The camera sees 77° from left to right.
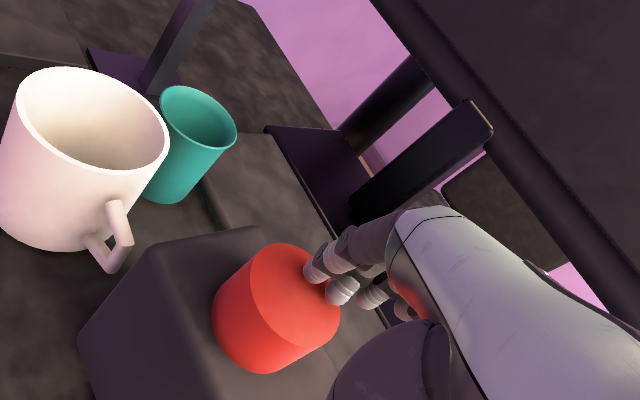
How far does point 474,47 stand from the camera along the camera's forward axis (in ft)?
1.571

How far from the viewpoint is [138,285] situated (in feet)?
0.754

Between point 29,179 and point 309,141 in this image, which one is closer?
point 29,179

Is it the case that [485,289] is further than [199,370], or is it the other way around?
[199,370]

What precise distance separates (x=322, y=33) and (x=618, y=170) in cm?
153.4

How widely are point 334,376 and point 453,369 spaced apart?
186 millimetres

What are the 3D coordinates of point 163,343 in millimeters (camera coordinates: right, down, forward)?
(-85, 78, 219)

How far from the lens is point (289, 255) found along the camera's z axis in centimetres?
22.6

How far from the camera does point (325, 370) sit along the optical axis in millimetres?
250

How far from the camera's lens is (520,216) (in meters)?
1.407

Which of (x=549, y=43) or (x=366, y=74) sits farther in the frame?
(x=366, y=74)

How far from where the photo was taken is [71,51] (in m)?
0.436

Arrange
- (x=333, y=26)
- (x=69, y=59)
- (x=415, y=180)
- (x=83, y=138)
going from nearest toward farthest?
1. (x=83, y=138)
2. (x=69, y=59)
3. (x=415, y=180)
4. (x=333, y=26)

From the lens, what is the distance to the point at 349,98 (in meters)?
2.387

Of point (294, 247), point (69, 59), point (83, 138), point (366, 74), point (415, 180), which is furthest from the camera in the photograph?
point (366, 74)

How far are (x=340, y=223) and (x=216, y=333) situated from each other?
372 mm

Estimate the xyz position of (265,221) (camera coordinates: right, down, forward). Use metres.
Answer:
(-0.064, 0.025, 0.476)

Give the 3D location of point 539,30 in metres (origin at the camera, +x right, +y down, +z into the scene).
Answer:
(0.237, -0.183, 0.437)

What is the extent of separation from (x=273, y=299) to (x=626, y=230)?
392mm

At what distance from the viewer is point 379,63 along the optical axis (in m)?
2.216

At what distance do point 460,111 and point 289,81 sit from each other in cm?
38.5

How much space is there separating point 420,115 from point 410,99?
1.707 m

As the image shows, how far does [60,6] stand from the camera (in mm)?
465
